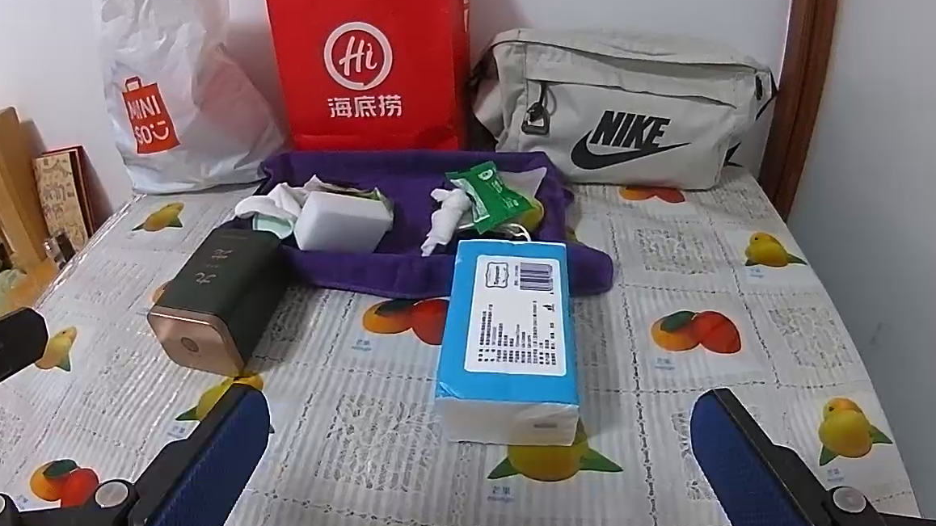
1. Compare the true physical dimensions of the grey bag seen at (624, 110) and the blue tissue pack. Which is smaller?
blue tissue pack
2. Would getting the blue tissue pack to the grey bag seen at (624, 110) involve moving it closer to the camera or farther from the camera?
farther
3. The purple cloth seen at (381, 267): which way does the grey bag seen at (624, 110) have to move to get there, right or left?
left
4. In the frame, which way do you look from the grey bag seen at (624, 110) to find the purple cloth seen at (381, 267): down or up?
down
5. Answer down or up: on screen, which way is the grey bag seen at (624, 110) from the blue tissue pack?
up
